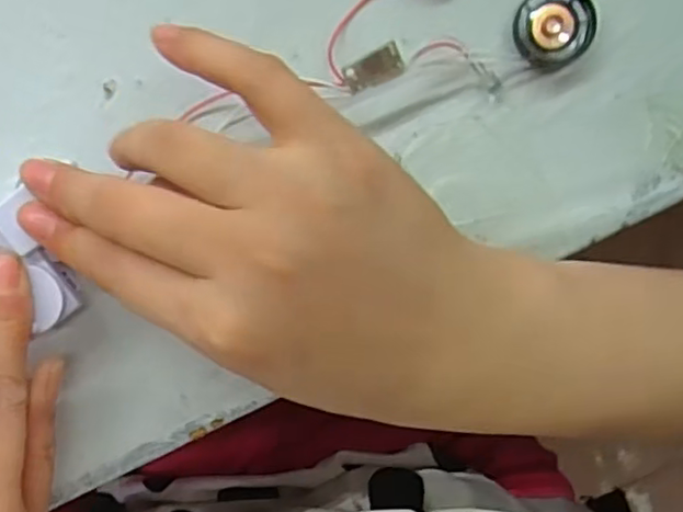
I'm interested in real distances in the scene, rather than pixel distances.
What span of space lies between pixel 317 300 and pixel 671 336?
10.6 centimetres

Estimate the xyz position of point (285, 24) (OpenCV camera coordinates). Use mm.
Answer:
(-19, -78, 243)

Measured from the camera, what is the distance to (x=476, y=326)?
8.01 inches

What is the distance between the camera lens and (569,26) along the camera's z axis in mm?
245

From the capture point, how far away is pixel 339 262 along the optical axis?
183 mm

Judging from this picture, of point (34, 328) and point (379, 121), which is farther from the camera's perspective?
point (379, 121)

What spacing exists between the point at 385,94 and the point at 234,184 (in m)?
0.087

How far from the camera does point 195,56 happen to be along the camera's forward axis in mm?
194

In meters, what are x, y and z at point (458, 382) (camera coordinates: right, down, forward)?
(0.033, 0.036, 0.204)

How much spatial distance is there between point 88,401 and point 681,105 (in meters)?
0.230

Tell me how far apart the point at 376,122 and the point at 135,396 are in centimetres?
12.9

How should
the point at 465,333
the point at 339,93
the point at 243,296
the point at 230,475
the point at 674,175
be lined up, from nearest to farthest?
the point at 243,296 < the point at 465,333 < the point at 339,93 < the point at 674,175 < the point at 230,475

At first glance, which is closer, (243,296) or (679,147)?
(243,296)

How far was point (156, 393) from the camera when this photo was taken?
0.822 feet

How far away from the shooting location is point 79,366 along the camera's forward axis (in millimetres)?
247

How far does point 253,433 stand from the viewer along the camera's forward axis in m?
0.358

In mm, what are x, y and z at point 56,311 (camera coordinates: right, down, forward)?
(-92, 18, 223)

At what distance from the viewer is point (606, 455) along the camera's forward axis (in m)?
1.007

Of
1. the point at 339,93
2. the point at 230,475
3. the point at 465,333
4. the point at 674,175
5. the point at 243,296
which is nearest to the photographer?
the point at 243,296

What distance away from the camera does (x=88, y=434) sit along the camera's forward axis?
0.249 metres
